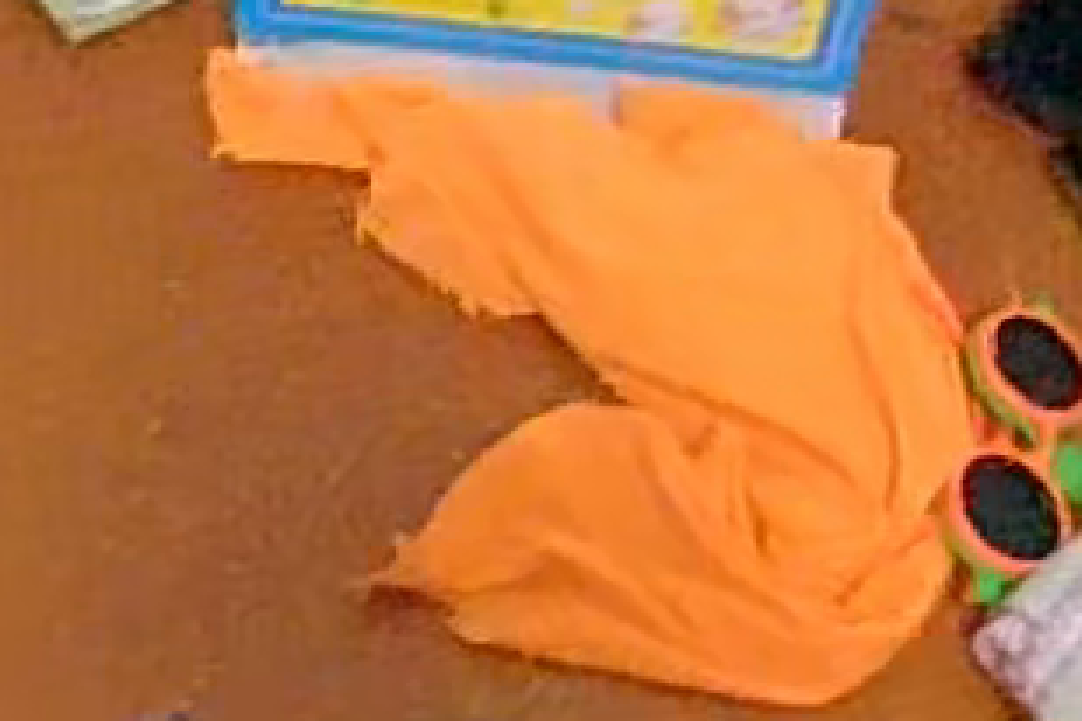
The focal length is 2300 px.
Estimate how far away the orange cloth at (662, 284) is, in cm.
72.3
